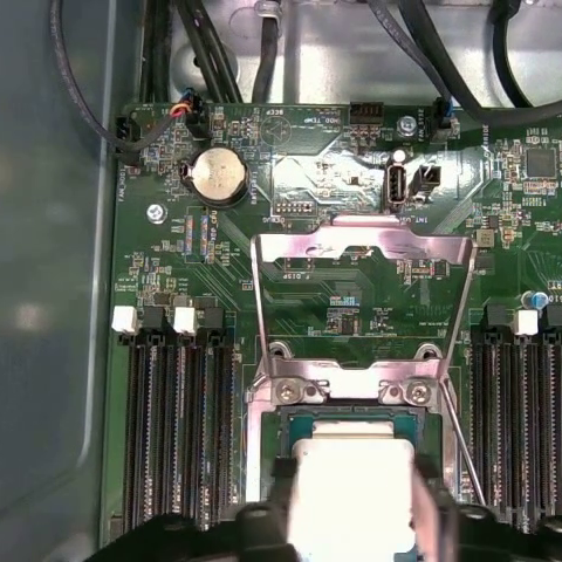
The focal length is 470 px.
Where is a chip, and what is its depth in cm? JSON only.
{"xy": [540, 158], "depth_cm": 17.8}
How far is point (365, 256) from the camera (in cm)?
17.3
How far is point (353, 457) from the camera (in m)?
0.15
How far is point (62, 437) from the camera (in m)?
0.15
